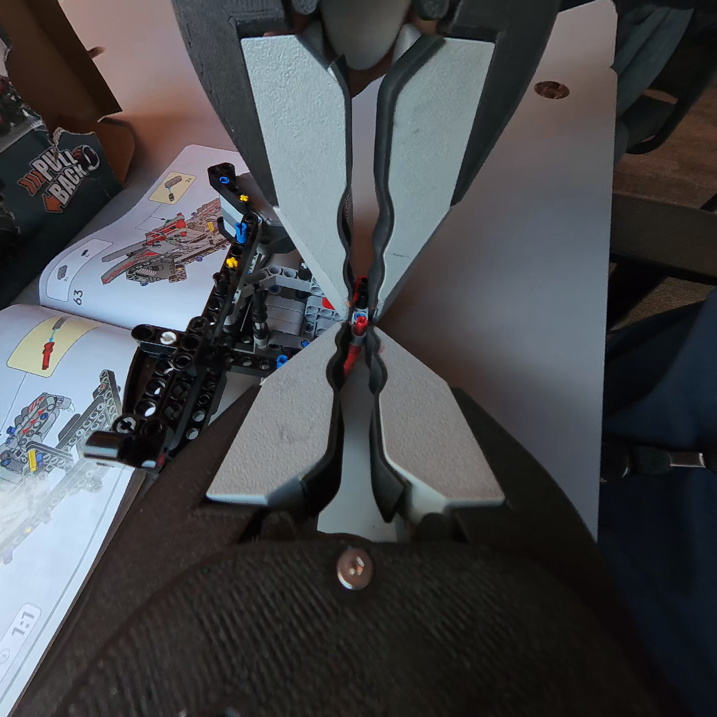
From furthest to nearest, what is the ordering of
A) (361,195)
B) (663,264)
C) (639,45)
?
1. (639,45)
2. (663,264)
3. (361,195)

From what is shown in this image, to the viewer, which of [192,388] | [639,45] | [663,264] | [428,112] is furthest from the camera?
[639,45]

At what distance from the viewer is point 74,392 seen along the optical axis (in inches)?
6.39

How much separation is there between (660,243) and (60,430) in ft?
1.74

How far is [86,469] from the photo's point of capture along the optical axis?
0.15 metres

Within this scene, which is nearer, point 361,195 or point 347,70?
point 347,70

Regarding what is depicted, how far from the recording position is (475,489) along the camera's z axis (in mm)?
66

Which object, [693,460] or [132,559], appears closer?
[132,559]

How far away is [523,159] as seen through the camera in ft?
0.87

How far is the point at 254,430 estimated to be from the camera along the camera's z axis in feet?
0.26

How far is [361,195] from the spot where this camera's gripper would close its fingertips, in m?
0.15

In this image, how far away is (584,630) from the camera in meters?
0.04

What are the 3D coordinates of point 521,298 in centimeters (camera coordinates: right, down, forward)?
(10.9, -4.0, 20.1)

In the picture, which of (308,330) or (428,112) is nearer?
(428,112)

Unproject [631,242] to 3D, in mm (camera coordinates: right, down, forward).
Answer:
(292, -123, 321)

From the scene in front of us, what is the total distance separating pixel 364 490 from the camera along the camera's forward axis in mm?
151

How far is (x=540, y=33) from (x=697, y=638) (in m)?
0.27

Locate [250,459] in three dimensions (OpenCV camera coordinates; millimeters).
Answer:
(-26, 24, 72)

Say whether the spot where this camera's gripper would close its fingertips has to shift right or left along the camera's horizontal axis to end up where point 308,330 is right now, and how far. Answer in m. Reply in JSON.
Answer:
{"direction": "left", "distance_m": 0.029}

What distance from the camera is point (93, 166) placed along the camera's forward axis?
22.4cm

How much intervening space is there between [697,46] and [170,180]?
1202 mm

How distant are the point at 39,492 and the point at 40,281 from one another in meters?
0.14

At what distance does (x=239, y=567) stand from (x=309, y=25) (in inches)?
4.99

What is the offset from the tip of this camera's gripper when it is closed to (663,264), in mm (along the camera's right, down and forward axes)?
(318, -83, 160)

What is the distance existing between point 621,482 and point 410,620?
23.2cm

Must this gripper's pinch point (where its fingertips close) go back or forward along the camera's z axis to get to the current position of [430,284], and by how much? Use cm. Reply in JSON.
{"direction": "forward", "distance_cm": 5.5}

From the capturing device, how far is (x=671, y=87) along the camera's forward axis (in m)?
0.82
